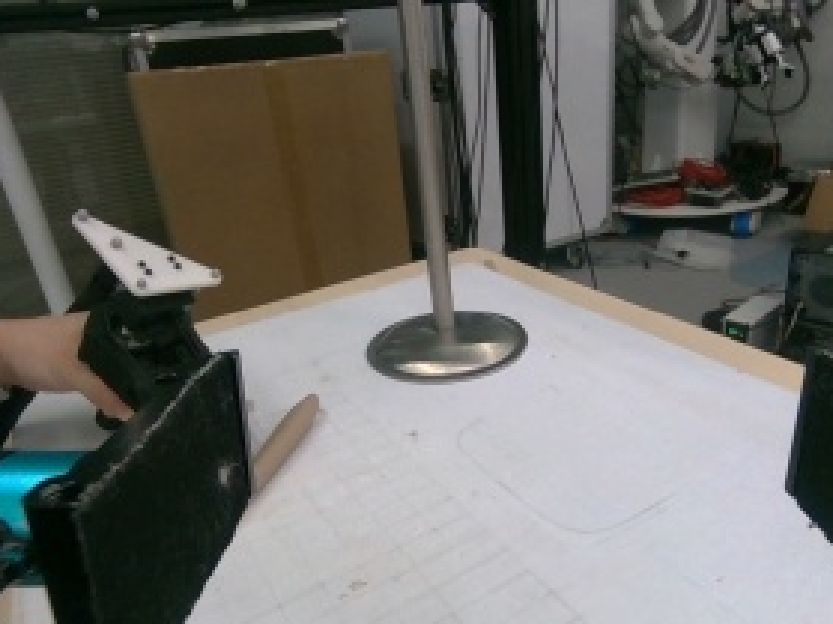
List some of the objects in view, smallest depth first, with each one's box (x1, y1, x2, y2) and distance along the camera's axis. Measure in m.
- wooden rolling pin: [251, 394, 319, 493]; 0.480 m
- metal stand: [367, 0, 528, 382]; 0.587 m
- brown cardboard panel: [128, 54, 409, 319]; 2.059 m

